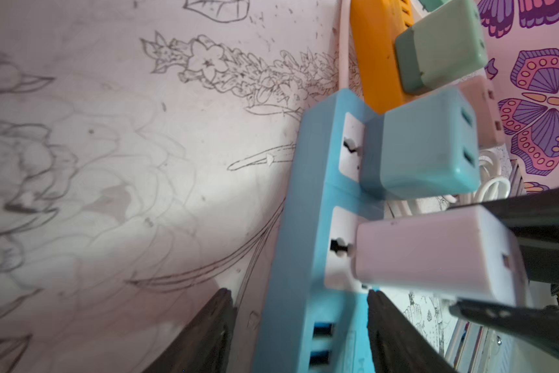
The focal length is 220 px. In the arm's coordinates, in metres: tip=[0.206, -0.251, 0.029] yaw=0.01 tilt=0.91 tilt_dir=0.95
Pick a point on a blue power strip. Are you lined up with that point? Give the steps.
Blue power strip: pixel (312, 337)
Where the gripper would land if lowered straight down: (302, 301)
Offset right in the image ≈ -0.003 m
Offset up in the image ≈ -0.009 m
Image right, in the arm's axes = (cos(yaw), sin(yaw)) = (cos(0.01), sin(0.01)) = (1.000, 0.010)
Image up, in the arm's axes = (-sin(yaw), cos(yaw)) = (-0.010, 1.000)
Move = offset right × image right + offset up × image up = -0.003 × (1.000, 0.010) + (-0.009) × (-0.010, 1.000) = (-0.003, -0.009) m
Goal = tip + move = (0.206, -0.251) + (-0.003, -0.009) = (0.203, -0.260) m
Length of the move = √((-0.003)² + (-0.009)²) = 0.009 m
Lined up (within 0.02 m)? 0.009 < 0.02, so yes
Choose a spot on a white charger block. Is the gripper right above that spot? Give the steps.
White charger block: pixel (451, 251)
Where the gripper would land if lowered straight down: (302, 301)
Offset right in the image ≈ 0.023 m
Offset up in the image ≈ 0.022 m
Image right, in the arm's axes = (cos(yaw), sin(yaw)) = (cos(0.01), sin(0.01)) = (1.000, 0.010)
Image up, in the arm's axes = (-sin(yaw), cos(yaw)) = (-0.010, 1.000)
Move = offset right × image right + offset up × image up = 0.023 × (1.000, 0.010) + 0.022 × (-0.010, 1.000) = (0.023, 0.022) m
Goal = tip + move = (0.206, -0.251) + (0.023, 0.022) = (0.229, -0.229) m
Length of the move = √(0.023² + 0.022²) = 0.032 m
Lined up (within 0.02 m)? 0.032 ≥ 0.02, so no
